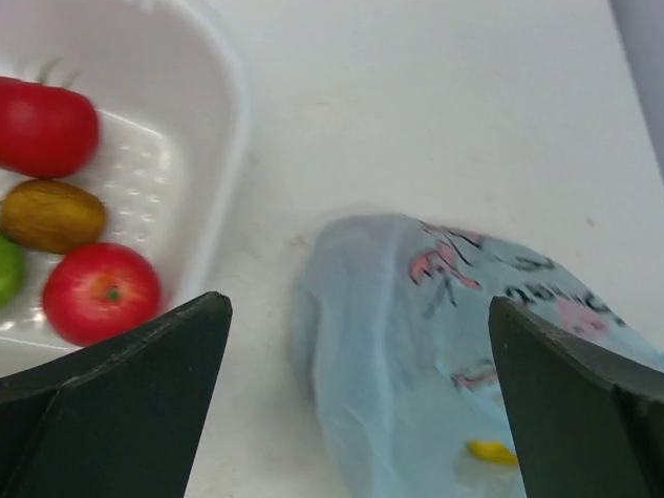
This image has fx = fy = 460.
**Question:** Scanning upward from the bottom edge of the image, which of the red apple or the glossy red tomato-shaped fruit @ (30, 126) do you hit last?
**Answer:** the glossy red tomato-shaped fruit

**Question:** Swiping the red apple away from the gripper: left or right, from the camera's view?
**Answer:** left

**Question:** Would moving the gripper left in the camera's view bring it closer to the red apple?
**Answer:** yes

